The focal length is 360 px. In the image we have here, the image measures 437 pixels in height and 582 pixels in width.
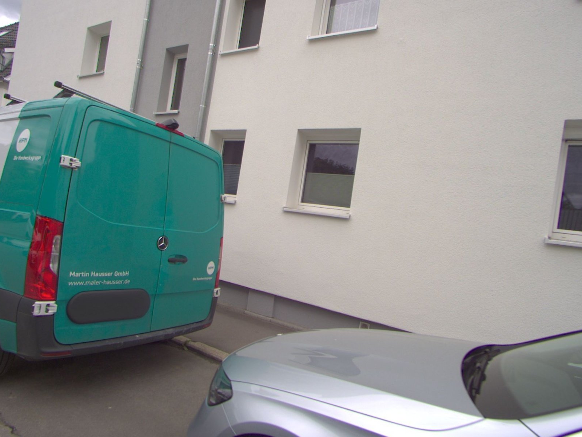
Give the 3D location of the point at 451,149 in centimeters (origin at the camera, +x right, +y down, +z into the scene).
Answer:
(208, -85, 471)

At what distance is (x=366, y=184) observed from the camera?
17.1 feet

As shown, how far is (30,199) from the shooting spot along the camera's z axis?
2647 millimetres

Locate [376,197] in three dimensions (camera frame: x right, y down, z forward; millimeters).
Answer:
(1209, -276, 5122)

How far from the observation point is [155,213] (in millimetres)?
3131

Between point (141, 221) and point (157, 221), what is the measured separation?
0.16 meters

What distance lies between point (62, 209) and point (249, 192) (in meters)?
3.82

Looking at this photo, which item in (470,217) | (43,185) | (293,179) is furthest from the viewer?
(293,179)

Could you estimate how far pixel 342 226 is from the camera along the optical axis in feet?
17.4

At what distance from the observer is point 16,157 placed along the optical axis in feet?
9.49

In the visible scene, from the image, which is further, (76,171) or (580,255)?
(580,255)

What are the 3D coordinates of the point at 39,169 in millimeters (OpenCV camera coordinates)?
(-1869, -354, 2639)

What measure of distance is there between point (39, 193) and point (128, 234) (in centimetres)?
67

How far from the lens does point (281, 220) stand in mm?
5832

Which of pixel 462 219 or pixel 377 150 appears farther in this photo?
pixel 377 150

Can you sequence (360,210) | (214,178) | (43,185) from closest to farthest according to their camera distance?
(43,185) < (214,178) < (360,210)

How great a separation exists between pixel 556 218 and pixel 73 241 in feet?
16.6

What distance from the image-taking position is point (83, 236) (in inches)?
104

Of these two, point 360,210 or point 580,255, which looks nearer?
point 580,255

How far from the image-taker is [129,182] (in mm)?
2941

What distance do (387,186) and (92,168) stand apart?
370 cm

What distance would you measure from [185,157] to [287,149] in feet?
8.86

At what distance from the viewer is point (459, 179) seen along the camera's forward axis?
4617 mm
